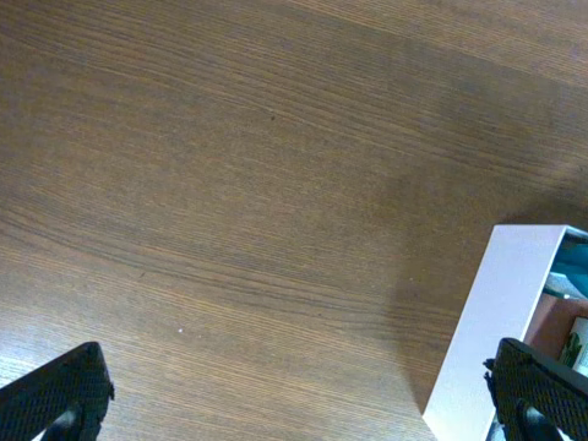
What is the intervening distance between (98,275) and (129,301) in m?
0.04

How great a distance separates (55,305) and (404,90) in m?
0.37

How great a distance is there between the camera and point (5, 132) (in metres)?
0.36

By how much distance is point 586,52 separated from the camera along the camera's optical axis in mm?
368

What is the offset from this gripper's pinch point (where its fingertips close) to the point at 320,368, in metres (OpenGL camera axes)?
(0.022, -0.099, -0.262)

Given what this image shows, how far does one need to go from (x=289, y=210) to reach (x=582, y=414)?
11.89 inches

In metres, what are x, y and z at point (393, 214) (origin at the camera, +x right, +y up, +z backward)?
(0.091, 0.005, -0.361)

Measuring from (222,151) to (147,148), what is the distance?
2.62 inches

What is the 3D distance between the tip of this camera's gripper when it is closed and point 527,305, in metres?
0.24

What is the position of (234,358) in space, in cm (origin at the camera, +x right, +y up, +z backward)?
(-5.3, -12.3, -35.6)

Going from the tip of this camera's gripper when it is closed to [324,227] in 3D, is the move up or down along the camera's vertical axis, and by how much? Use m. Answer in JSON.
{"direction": "up", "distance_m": 0.028}

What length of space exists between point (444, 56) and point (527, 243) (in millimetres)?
186

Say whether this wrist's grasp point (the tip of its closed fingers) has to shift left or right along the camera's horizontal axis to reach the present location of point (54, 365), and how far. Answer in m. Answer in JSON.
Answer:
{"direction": "left", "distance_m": 0.049}

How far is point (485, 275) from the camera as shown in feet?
1.13

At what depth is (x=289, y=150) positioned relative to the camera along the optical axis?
0.36 m

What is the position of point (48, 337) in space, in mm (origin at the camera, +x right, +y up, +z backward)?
(-216, -103, -353)

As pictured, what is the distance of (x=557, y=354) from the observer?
0.36 metres

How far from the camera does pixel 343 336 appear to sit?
1.173 ft

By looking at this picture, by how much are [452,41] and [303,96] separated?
0.492 feet

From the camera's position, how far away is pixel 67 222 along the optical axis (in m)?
0.36

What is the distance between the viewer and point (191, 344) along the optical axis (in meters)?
0.35

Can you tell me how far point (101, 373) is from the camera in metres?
0.09
